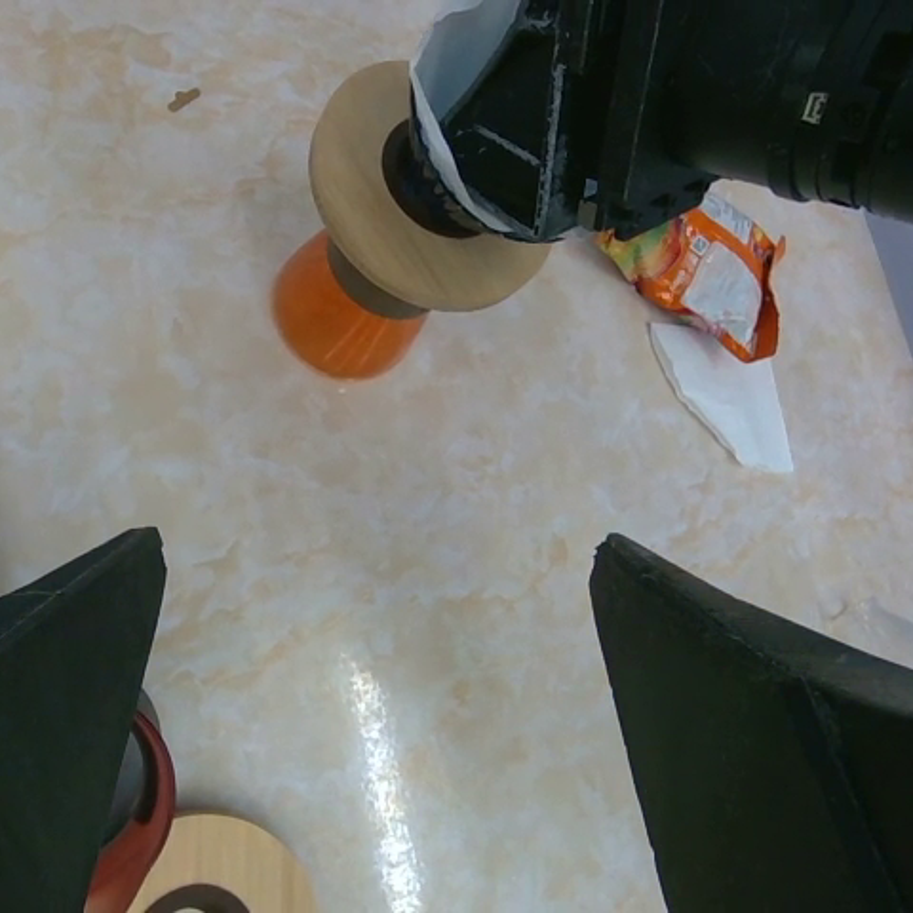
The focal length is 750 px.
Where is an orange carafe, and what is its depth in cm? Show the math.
Location: (343, 324)
Opposite edges: (282, 271), (398, 363)
Span in pixels = sqrt((398 - 282)^2 + (363 - 271)^2) = 148 px
Real span: about 8.5 cm
Distance = focal length * real span / span in pixels = 750 * 8.5 / 148 = 43.1 cm
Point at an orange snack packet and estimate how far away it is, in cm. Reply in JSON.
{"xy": [702, 265], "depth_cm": 54.2}
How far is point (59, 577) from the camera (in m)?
0.12
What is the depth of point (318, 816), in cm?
38.4
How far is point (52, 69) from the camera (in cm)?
42.5
